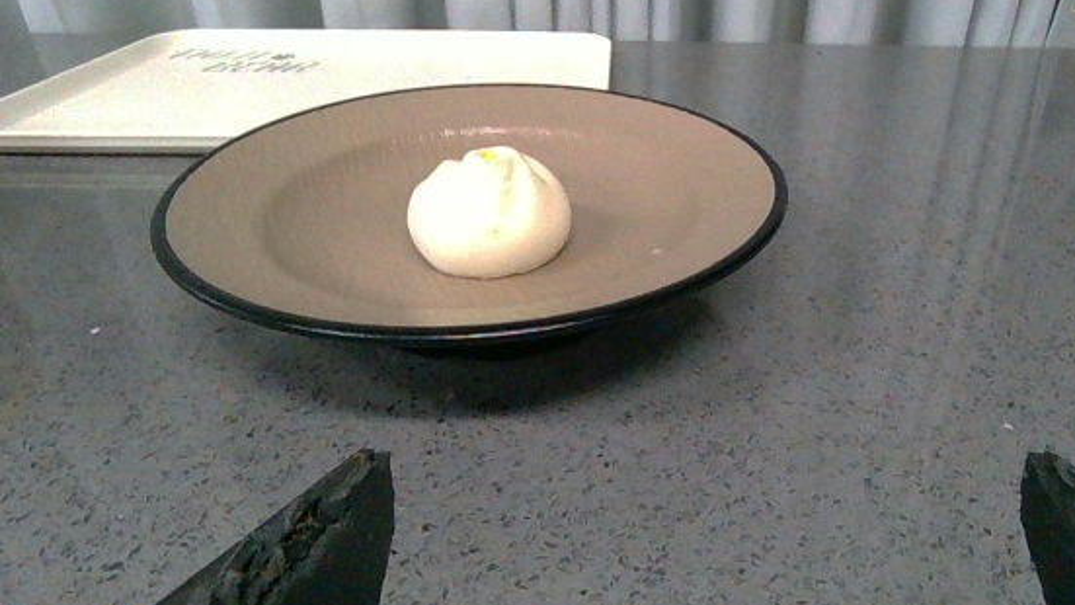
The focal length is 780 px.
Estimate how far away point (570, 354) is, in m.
0.276
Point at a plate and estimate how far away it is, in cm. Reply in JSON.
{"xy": [283, 231], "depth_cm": 28.1}
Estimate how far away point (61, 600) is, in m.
0.185
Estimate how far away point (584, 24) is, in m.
0.696
